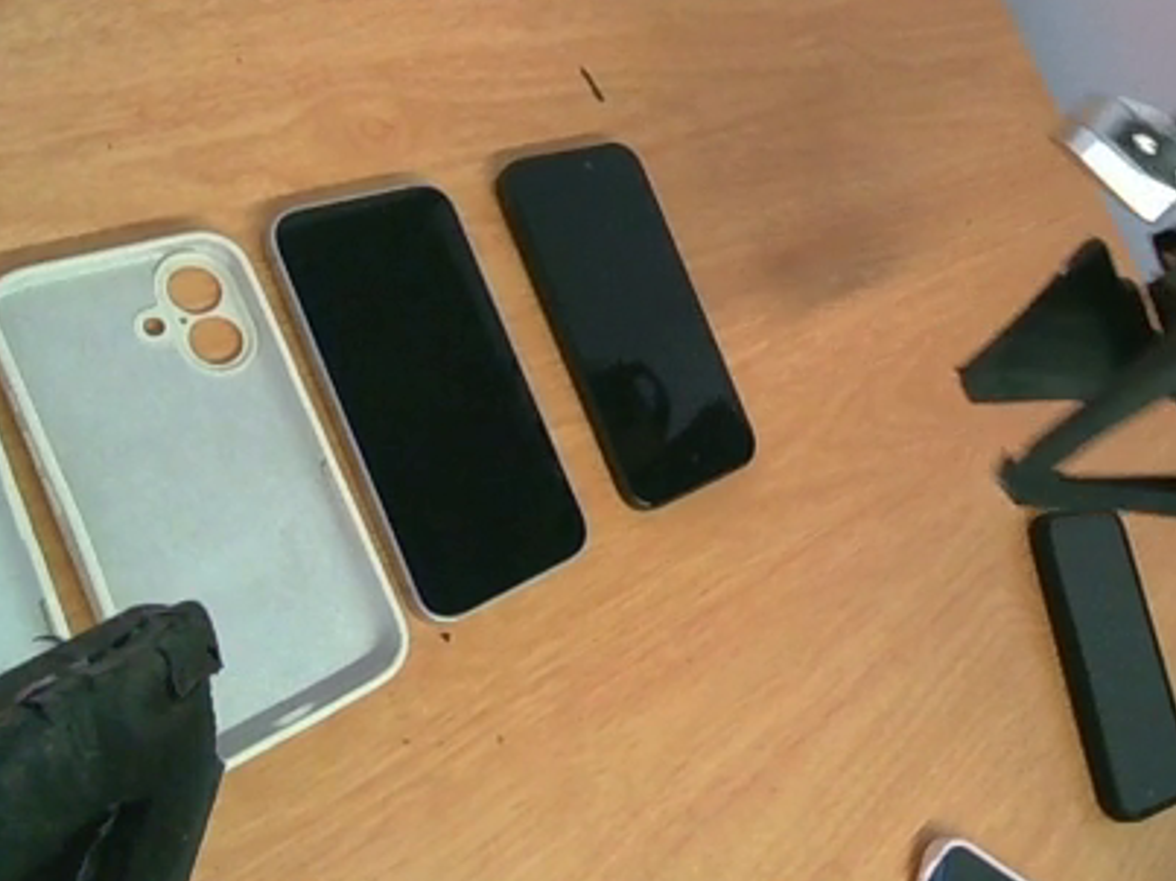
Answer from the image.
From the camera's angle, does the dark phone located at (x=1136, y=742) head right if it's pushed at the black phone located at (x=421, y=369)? no
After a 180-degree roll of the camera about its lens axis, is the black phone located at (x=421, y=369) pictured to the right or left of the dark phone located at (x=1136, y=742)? right
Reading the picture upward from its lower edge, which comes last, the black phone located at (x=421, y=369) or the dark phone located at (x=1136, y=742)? the black phone
